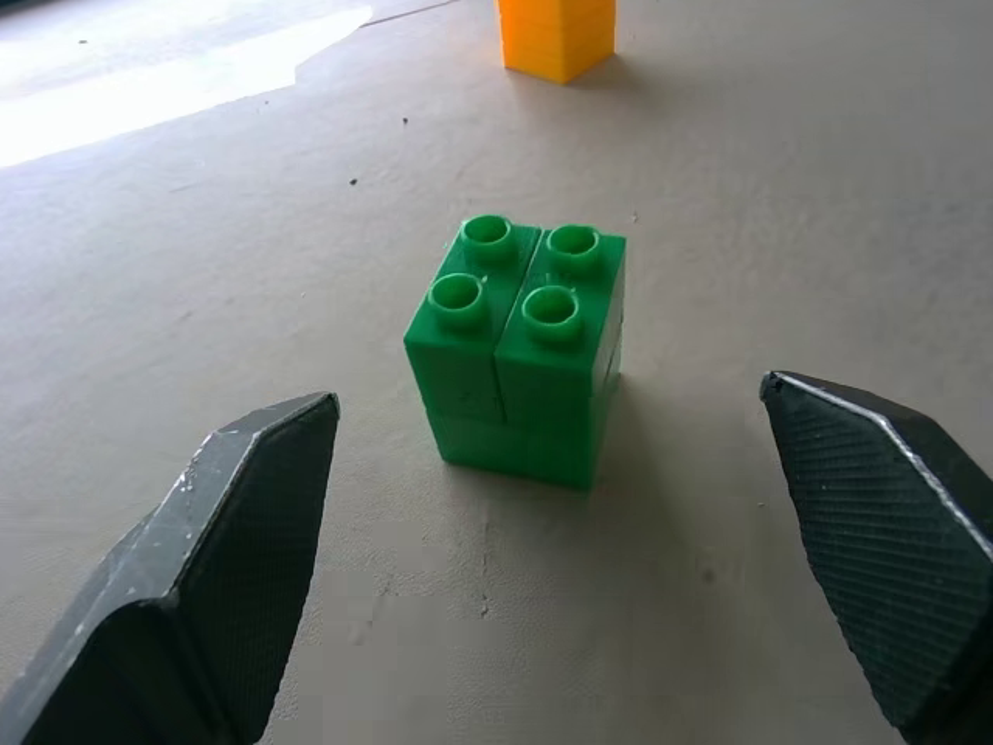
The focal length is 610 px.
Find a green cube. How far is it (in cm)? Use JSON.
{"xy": [518, 349], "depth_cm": 10.1}
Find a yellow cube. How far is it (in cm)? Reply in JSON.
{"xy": [556, 36], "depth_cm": 22.3}
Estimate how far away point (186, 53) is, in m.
0.288
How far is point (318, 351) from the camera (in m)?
0.159
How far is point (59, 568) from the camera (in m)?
0.129
